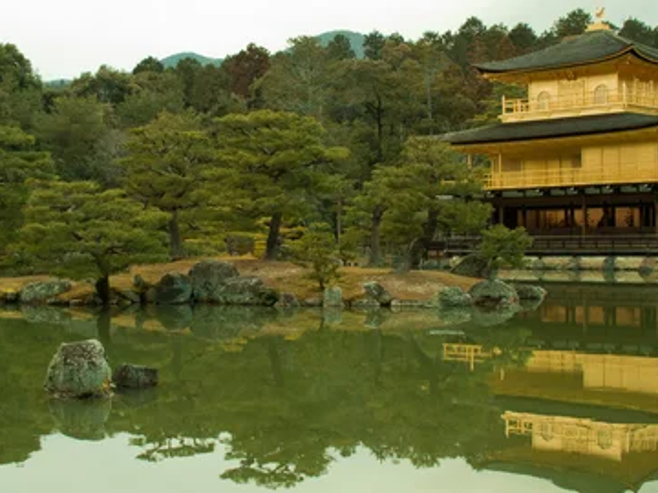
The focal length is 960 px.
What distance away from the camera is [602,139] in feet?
102

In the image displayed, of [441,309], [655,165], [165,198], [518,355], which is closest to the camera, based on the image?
[518,355]

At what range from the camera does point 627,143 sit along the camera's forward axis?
101 ft

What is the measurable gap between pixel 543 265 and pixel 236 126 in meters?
11.8

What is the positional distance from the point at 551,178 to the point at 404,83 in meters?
13.0

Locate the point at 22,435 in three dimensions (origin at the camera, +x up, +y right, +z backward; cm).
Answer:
(-170, -275, -854)

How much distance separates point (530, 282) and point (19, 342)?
16103mm

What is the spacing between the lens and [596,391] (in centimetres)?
1039

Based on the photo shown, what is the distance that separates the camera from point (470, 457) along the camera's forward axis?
7.67 meters

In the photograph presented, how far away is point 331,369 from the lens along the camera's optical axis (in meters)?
12.1

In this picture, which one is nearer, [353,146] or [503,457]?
[503,457]

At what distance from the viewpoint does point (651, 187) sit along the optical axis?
1181 inches

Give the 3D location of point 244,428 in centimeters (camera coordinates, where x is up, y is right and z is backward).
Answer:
(-169, -79, -889)

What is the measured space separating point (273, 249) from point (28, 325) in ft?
24.2

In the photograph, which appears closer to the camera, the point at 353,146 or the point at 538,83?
the point at 538,83

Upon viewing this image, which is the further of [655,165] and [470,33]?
[470,33]

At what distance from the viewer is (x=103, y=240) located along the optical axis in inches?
790

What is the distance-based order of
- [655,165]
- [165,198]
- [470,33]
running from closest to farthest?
1. [165,198]
2. [655,165]
3. [470,33]

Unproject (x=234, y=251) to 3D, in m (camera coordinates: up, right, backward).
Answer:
(-0.15, -3.04, -30.97)

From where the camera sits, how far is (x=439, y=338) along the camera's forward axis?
15.0 meters

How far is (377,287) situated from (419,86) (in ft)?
79.7

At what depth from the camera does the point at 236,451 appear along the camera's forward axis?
8.01 m

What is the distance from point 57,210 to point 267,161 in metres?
4.85
